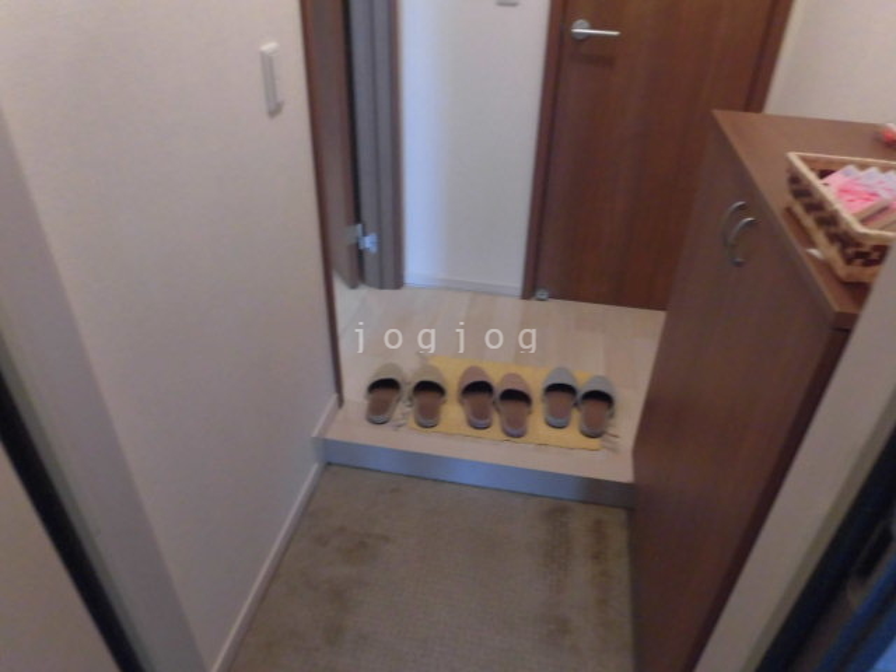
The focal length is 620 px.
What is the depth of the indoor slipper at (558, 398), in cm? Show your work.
Edges: (559, 367), (559, 429)
Real span across the line of sight ≈ 19.7 cm
Apparent span = 429 - 367 = 62 px
Distance from the camera = focal length * real span / apparent span = 620 * 19.7 / 62 = 197.0 cm
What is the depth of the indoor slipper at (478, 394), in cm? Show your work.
Edges: (476, 365), (476, 429)
Real span across the line of sight ≈ 20.1 cm
Apparent span = 429 - 365 = 64 px
Distance from the camera = focal length * real span / apparent span = 620 * 20.1 / 64 = 194.7 cm
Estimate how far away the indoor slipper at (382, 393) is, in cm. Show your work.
Edges: (397, 364), (370, 423)
Real span across the line of sight ≈ 20.4 cm
Apparent span = sqrt((397 - 370)^2 + (423 - 364)^2) = 65 px
Distance from the camera = focal length * real span / apparent span = 620 * 20.4 / 65 = 194.6 cm
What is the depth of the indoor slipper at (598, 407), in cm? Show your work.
Edges: (596, 375), (596, 438)
Real span across the line of sight ≈ 19.7 cm
Apparent span = 438 - 375 = 63 px
Distance from the camera = focal length * real span / apparent span = 620 * 19.7 / 63 = 193.9 cm
